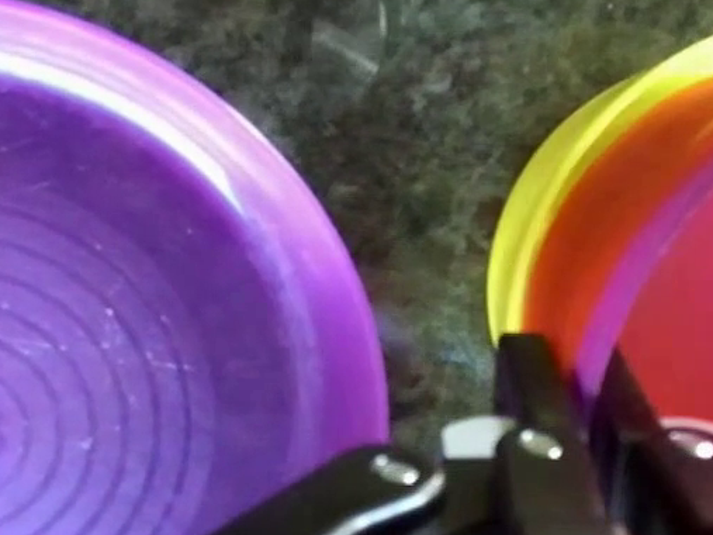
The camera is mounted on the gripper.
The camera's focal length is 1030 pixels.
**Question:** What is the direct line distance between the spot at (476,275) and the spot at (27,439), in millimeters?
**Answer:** 108 millimetres

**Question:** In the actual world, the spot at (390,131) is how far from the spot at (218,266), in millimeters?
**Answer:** 49 millimetres

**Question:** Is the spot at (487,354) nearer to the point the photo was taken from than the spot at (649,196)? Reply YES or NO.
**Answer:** NO

